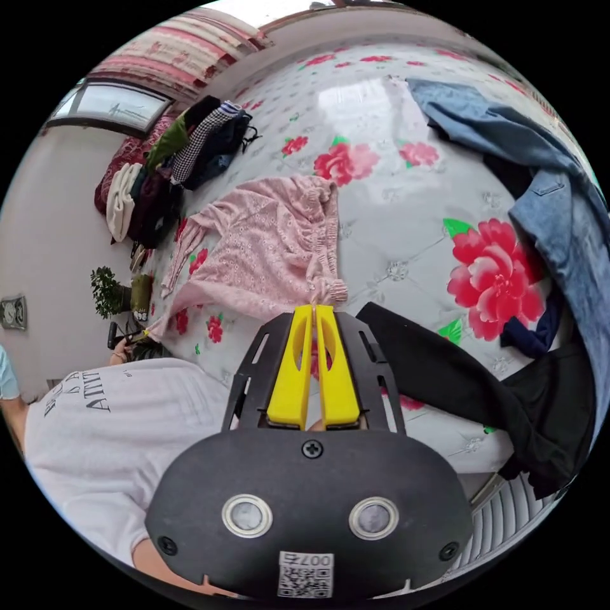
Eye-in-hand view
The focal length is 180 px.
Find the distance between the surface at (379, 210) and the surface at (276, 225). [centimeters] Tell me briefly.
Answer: Best guess: 24.6 centimeters.
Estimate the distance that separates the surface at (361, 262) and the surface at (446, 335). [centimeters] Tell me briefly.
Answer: Just about 21.2 centimeters.
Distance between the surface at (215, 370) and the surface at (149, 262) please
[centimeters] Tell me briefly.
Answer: 130.5 centimeters or so.
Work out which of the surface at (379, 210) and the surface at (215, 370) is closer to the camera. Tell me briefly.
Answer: The surface at (379, 210) is closest.
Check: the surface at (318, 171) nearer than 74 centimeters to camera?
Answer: Yes.
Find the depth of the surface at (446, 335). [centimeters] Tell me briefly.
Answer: I'd estimate 25.4 centimeters.
